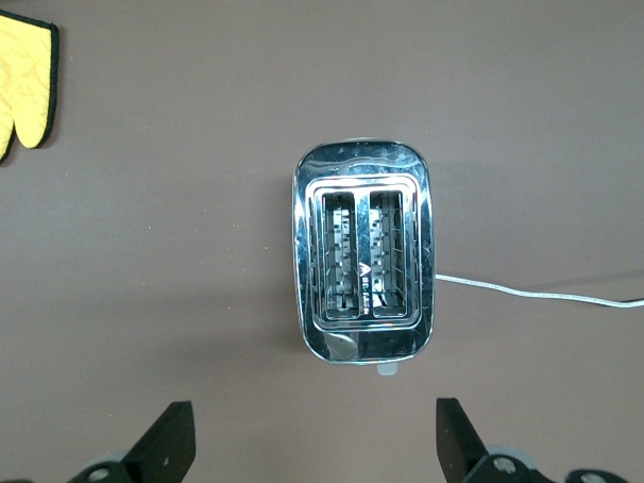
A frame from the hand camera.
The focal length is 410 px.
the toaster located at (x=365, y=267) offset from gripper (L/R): right 3.8 centimetres
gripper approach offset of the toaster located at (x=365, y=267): 29.8 centimetres
